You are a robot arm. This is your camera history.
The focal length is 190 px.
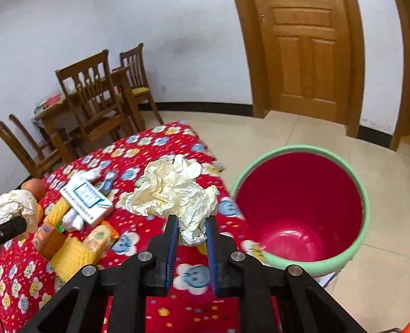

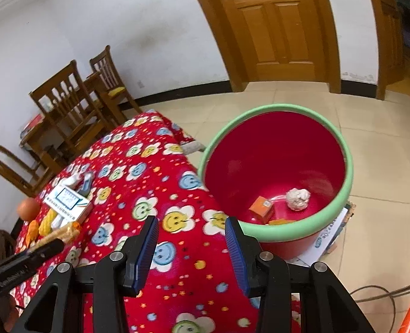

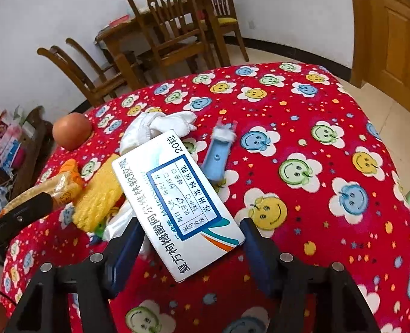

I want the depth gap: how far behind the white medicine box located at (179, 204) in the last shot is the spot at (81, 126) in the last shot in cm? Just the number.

16.3

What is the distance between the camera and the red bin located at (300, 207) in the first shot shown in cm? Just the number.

39.5

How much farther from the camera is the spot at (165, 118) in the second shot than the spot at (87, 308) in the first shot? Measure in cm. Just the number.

48.7

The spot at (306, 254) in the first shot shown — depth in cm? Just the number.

37.8

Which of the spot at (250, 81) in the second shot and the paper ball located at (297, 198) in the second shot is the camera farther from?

spot at (250, 81) in the second shot

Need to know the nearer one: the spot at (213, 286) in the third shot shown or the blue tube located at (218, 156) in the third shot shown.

spot at (213, 286) in the third shot shown

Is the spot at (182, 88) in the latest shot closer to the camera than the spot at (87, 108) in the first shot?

yes

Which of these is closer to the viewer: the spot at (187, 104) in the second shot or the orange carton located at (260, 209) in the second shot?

orange carton located at (260, 209) in the second shot

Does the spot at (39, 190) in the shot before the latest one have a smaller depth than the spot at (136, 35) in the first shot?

yes

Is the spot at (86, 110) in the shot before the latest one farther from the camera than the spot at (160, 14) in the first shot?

no

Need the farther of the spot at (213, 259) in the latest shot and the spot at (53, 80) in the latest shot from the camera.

spot at (53, 80) in the latest shot

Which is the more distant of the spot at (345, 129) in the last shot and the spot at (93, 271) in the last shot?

spot at (345, 129) in the last shot

